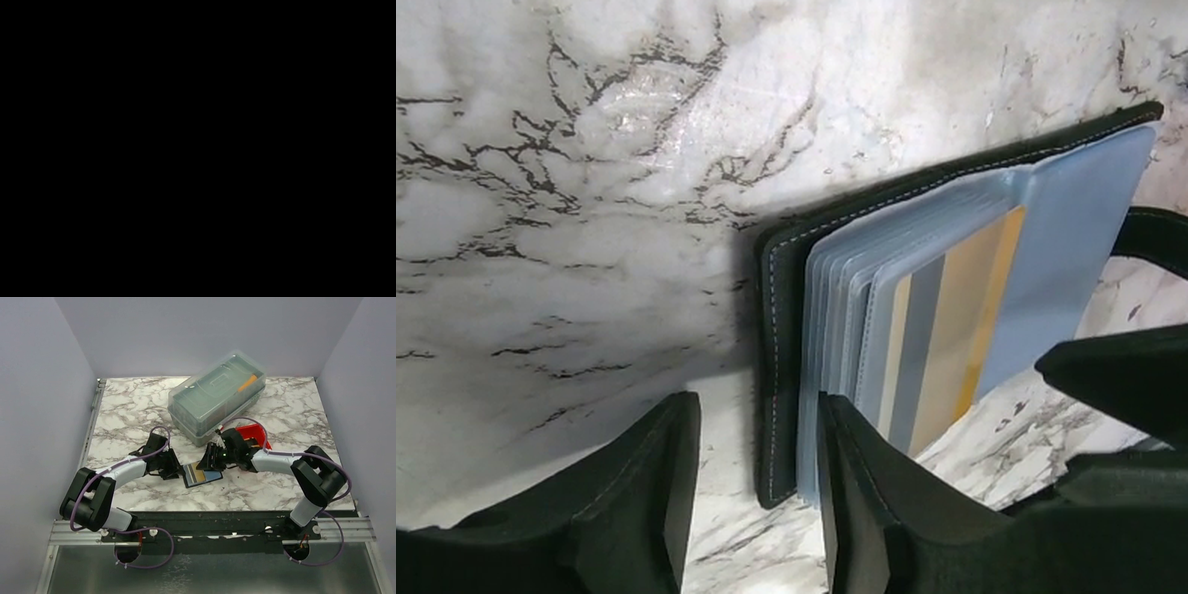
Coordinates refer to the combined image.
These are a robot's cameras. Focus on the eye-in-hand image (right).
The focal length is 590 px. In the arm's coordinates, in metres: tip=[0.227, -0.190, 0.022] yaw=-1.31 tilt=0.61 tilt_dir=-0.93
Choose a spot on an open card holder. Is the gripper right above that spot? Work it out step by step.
Open card holder: at (778, 342)
Spot straight below the gripper: (732, 381)
Gap right in the image ≈ 0.008 m
Gap up in the image ≈ 0.015 m
Image right, in the arm's axes = (cos(yaw), sin(yaw)) = (cos(-1.31), sin(-1.31)) = (0.258, -0.966)
Image up, in the arm's axes = (-sin(yaw), cos(yaw)) = (0.966, 0.258)
Move = gap right × image right + gap up × image up = 0.008 × (0.258, -0.966) + 0.015 × (0.966, 0.258) = (0.017, -0.004) m
Goal = tip + move = (0.227, -0.190) + (0.017, -0.004) = (0.244, -0.194) m
Length of the move = √(0.017² + (-0.004)²) = 0.017 m
Lined up (within 0.02 m)? 0.017 < 0.02, so yes
